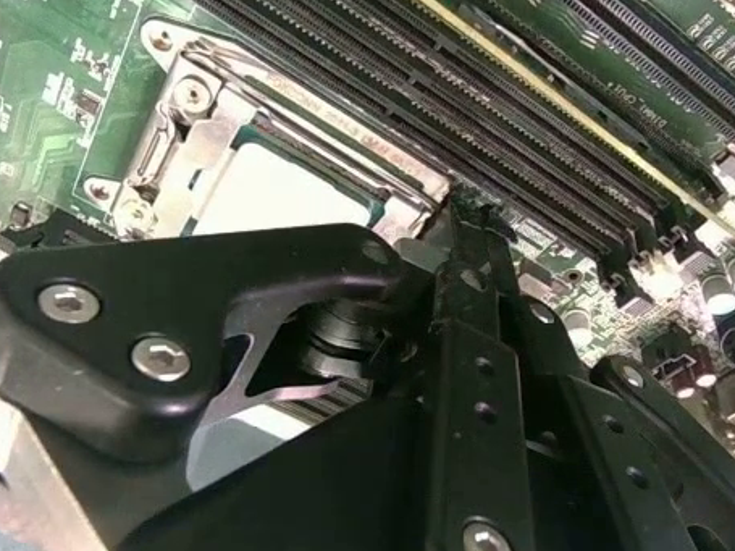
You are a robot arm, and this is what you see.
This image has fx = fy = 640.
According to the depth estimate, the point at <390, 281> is 4.4 inches from the camera.
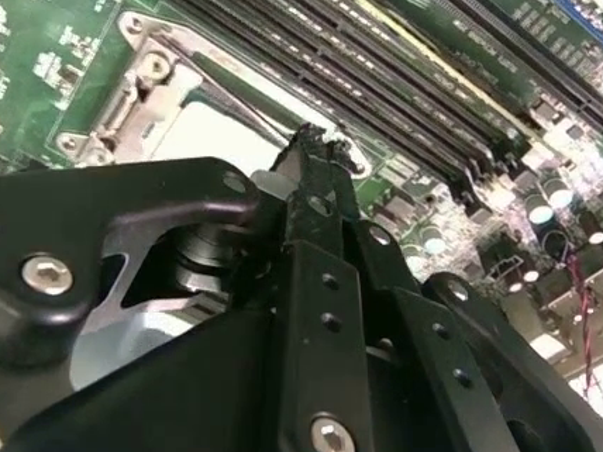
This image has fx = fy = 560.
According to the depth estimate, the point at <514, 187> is 7.8 inches from the camera.
